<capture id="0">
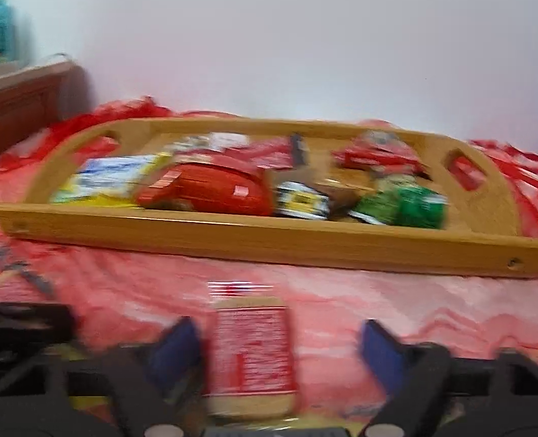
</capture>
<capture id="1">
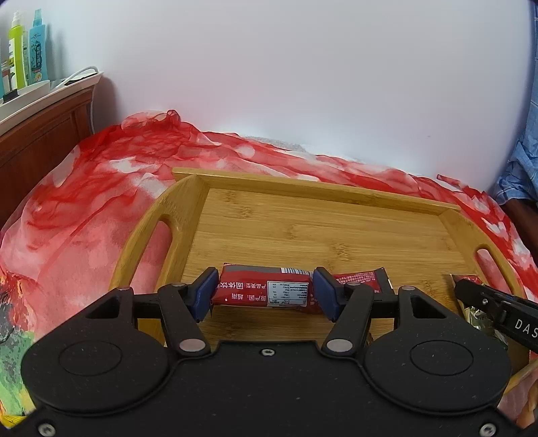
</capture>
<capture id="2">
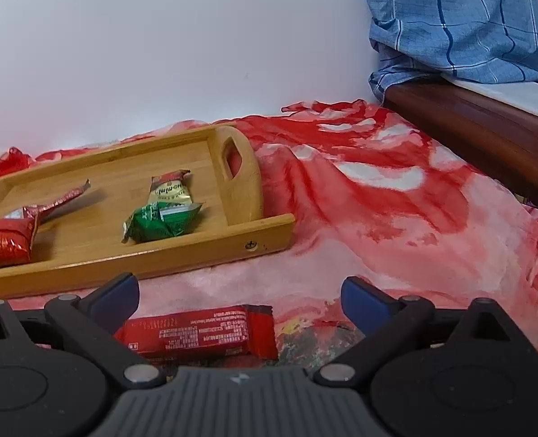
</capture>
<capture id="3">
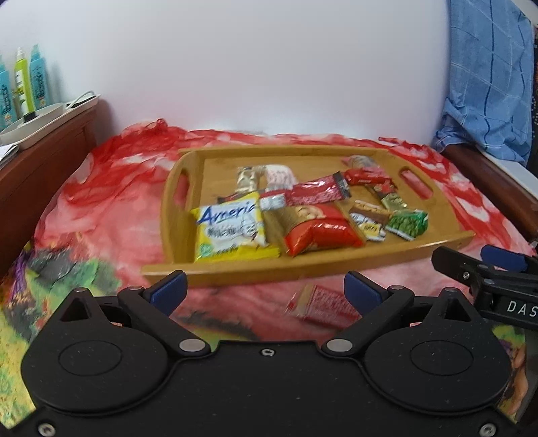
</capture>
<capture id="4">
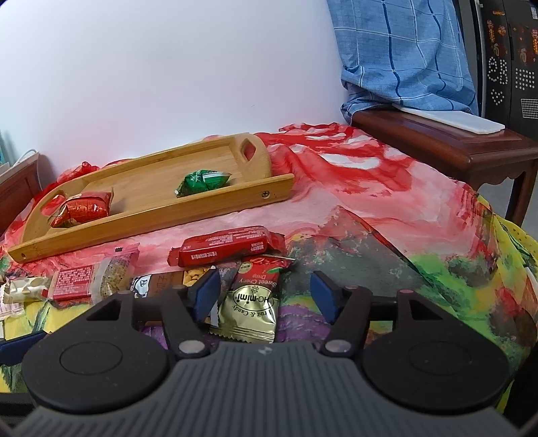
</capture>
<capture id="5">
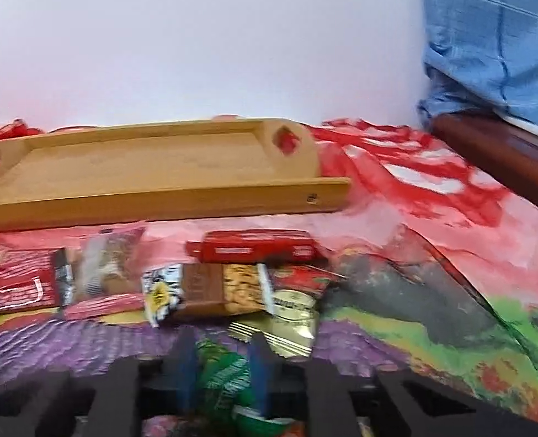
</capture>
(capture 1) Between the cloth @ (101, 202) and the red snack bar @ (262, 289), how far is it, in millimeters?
223
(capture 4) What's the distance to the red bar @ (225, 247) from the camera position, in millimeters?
183
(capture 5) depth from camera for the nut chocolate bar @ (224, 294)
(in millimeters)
205
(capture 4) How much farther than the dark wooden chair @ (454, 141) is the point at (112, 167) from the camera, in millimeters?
85
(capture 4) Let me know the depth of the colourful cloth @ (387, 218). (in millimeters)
209
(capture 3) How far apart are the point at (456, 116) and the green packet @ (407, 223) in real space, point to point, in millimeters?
511
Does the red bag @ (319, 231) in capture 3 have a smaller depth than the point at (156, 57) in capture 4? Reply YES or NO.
YES
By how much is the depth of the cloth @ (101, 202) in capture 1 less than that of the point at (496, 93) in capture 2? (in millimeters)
202
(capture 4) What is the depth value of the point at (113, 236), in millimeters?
229
